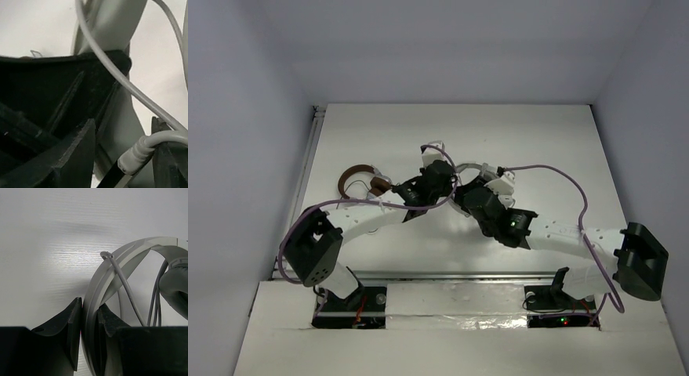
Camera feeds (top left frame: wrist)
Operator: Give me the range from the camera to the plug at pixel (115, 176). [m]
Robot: 0.137 m
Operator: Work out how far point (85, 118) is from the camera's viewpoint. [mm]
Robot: 162 mm
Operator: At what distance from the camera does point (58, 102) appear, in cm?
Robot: 15.9 cm
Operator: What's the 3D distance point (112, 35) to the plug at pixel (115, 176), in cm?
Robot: 8.3 cm
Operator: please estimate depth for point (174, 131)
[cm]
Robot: 11.2 cm
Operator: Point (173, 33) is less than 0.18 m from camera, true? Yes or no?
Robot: No
